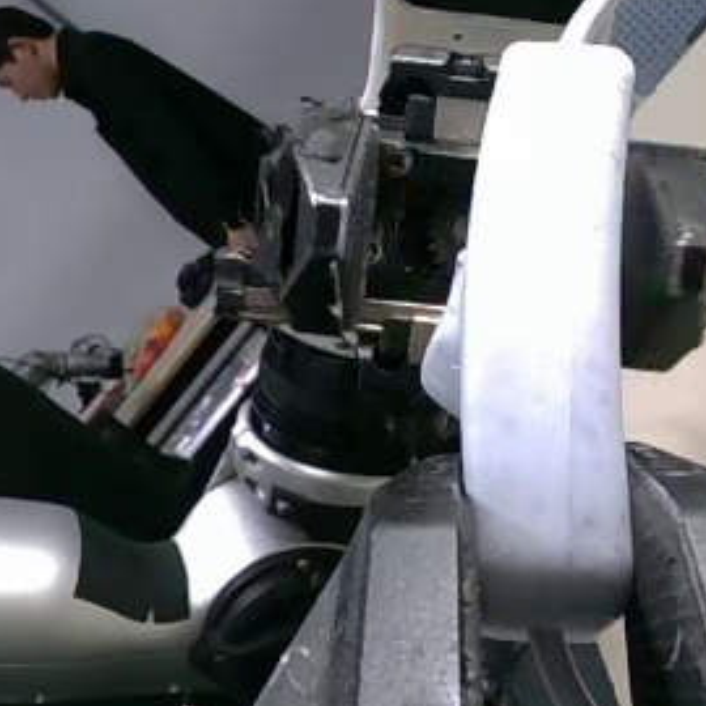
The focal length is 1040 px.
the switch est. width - 1.3 centimetres
